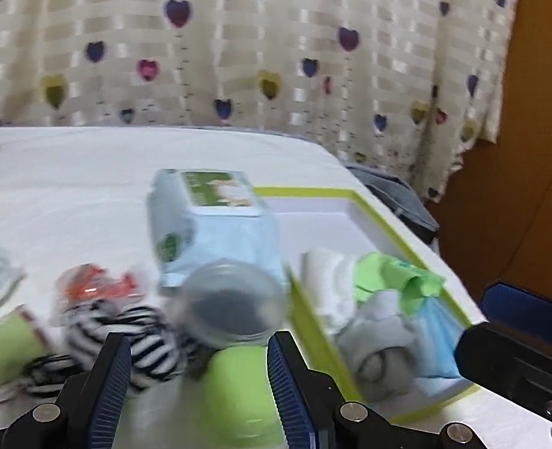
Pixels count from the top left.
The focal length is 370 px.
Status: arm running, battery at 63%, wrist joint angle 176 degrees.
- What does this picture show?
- It shows a robot gripper's view of a white surface with assorted small items and a tray holding crumpled fabric-like things.
- i need the depth for the point at column 233, row 370
Report lengths in centimetres.
- 17.9 centimeters
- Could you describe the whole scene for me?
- A white surface holds a pale blue package, a clear rounded container, a bright green object and a black-and-white striped item. To the right is a white tray with a yellow-green rim, holding crumpled white, green, grey and blue things. Behind it all hangs a pale curtain with colourful hearts, and dark gripper parts show at the bottom and right edges.
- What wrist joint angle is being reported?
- The wrist joint angle is 176 degrees.
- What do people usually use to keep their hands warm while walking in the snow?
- Gloves or mittens.
